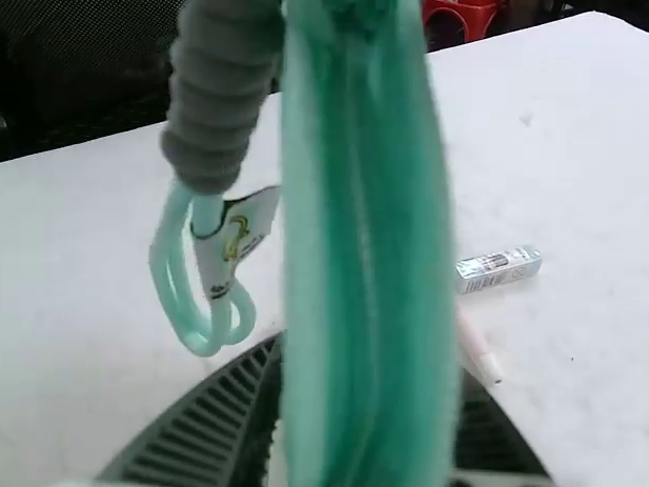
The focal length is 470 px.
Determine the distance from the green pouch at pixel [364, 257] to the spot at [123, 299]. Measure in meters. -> 0.271 m
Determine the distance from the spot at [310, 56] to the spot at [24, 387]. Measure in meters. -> 0.272 m
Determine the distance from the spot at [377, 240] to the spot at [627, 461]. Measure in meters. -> 0.233 m
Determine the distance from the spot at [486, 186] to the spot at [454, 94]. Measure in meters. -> 0.154 m
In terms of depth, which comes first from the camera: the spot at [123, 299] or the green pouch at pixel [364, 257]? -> the green pouch at pixel [364, 257]
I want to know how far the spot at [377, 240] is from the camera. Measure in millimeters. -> 73 mm
